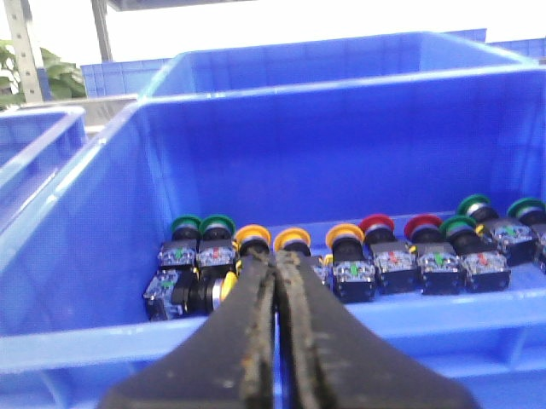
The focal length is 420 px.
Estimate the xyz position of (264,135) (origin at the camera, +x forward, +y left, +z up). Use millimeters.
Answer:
(431, 10, 51)

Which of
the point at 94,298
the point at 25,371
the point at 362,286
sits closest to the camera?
the point at 25,371

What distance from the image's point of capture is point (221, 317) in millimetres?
83

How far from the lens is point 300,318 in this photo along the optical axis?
0.261 feet

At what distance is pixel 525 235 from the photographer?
39.0 centimetres

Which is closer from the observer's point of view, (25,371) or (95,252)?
(25,371)

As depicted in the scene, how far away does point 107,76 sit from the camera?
1372 mm

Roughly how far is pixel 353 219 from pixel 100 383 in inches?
14.26

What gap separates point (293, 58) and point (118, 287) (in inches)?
20.61

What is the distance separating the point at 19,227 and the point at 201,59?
1.795ft

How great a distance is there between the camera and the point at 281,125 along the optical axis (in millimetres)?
427

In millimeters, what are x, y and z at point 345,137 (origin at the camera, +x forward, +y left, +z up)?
(436, -74, 50)

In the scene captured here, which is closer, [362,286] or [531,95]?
[362,286]

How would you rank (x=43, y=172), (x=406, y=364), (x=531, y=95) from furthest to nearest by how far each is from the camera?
(x=531, y=95), (x=43, y=172), (x=406, y=364)

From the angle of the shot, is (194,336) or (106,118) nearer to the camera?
(194,336)

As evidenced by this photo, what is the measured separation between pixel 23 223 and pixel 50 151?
0.136 m

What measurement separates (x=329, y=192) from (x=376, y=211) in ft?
0.201

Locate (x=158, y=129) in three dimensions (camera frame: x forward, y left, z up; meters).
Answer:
(0.421, 0.116, 0.056)

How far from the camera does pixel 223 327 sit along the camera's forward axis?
7.8 centimetres

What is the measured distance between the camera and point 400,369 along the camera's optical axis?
0.203 feet

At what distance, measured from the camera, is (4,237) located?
8.14 inches

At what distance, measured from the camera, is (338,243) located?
40.7 centimetres

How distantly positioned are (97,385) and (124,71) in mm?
1358
